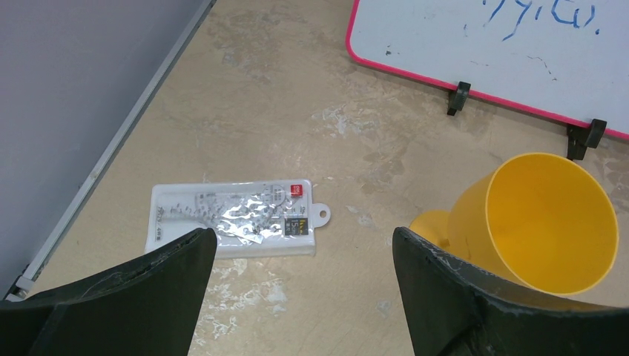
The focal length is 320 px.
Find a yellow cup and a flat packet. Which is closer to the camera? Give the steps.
Yellow cup: at (549, 222), depth ≈ 23.1 cm
Flat packet: at (234, 219), depth ≈ 34.0 cm
Depths: 23.1 < 34.0
Closer to the camera: yellow cup
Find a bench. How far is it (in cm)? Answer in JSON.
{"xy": [297, 96], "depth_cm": 39.0}
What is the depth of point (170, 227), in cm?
33.5
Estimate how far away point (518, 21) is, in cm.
32.4
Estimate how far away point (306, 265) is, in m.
0.333
